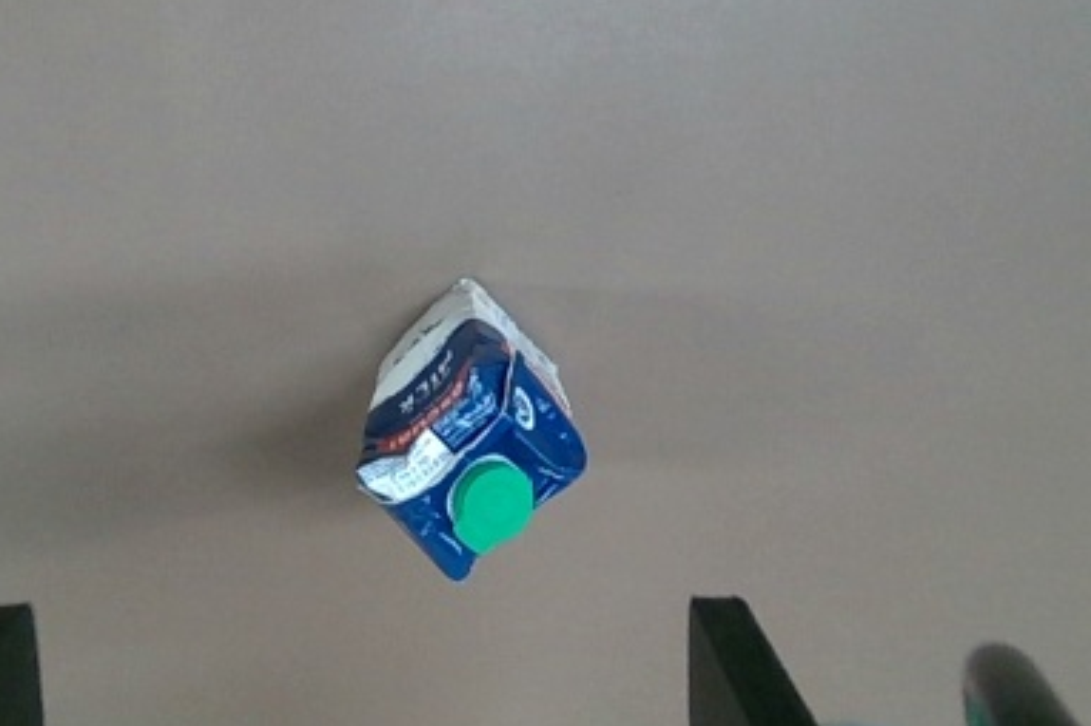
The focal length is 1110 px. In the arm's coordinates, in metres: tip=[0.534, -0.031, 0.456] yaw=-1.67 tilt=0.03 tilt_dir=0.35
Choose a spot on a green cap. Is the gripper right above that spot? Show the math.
Green cap: at (491, 505)
Where the gripper would land: (420, 249)
Error right in the image ≈ 0.030 m
Error up in the image ≈ -0.076 m
Image right, in the arm's axes = (cos(yaw), sin(yaw)) = (cos(-1.67), sin(-1.67)) = (-0.099, -0.995)
Image up, in the arm's axes = (-sin(yaw), cos(yaw)) = (0.995, -0.099)
Move = error right · image right + error up · image up = 0.030 · (-0.099, -0.995) + (-0.076) · (0.995, -0.099) = (-0.079, -0.022) m
Goal = tip + move = (0.534, -0.031) + (-0.079, -0.022) = (0.455, -0.053) m
Distance to move = √((-0.079)² + (-0.022)²) = 0.082 m
Lined up (within 0.02 m)? 0.082 ≥ 0.02, so no
